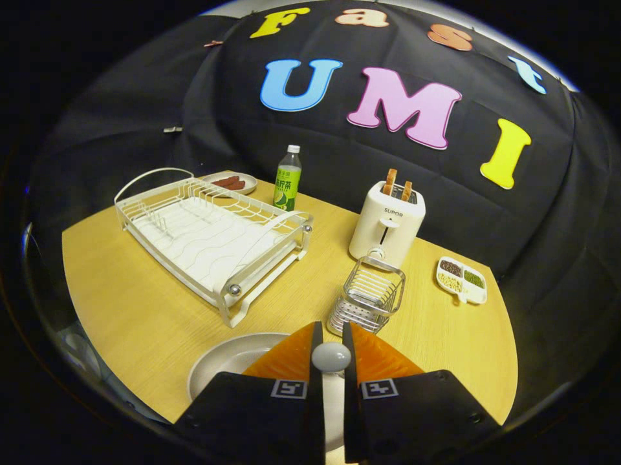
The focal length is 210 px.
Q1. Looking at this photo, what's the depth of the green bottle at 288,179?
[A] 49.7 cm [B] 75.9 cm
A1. [A]

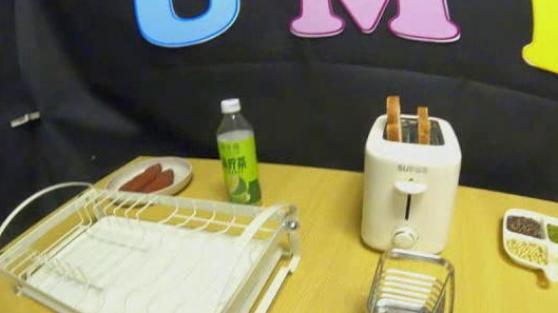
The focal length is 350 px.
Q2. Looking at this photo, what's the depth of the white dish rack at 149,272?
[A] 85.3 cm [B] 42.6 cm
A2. [B]

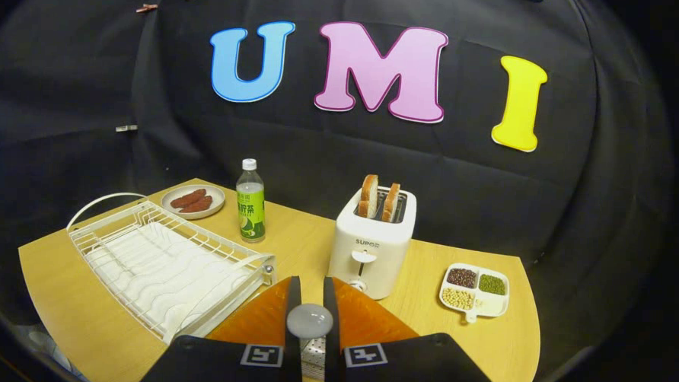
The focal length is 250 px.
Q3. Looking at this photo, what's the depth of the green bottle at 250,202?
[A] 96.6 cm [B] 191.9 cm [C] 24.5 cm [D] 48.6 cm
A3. [D]

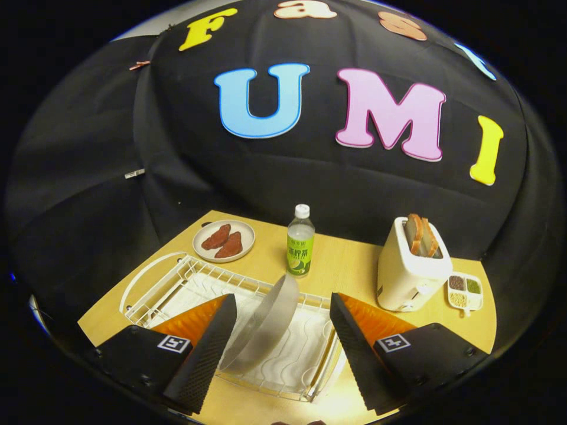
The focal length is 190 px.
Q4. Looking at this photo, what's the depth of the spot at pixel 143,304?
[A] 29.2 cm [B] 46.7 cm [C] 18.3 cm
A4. [A]

